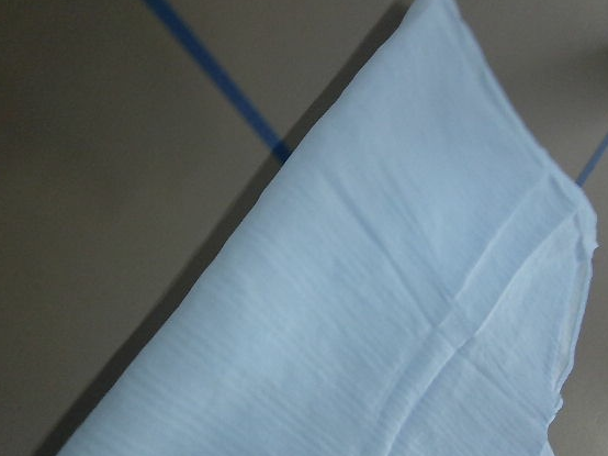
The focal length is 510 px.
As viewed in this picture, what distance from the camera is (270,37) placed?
297mm

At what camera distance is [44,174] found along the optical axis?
23.6 cm

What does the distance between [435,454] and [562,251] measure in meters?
0.211

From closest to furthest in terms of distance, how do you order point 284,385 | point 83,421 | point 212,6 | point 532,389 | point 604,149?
point 83,421, point 212,6, point 284,385, point 532,389, point 604,149

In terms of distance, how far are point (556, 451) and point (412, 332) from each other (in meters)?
0.235

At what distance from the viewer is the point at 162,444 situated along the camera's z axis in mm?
262

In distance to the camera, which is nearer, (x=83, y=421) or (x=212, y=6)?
(x=83, y=421)

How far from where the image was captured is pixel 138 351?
0.262 m

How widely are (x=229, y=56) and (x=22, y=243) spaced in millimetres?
145

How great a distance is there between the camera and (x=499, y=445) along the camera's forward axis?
16.55 inches

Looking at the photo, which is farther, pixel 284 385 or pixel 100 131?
pixel 284 385

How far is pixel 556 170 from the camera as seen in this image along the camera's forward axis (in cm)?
44.0

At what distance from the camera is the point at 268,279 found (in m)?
0.294

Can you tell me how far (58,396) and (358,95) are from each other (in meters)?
0.239

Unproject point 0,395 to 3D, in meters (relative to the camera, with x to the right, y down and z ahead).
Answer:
(-0.141, 0.077, 0.229)

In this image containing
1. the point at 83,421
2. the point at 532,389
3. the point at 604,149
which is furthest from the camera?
the point at 604,149

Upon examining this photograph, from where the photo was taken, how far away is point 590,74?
46.8 cm

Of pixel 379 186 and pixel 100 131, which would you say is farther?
pixel 379 186

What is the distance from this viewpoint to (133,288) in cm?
26.0

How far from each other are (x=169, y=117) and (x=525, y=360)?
13.91 inches

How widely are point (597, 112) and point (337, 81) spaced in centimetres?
29.0

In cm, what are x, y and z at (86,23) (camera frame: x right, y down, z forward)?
(-10.4, -9.8, 24.4)

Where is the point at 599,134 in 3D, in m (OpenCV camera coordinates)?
(0.272, -0.086, 0.480)
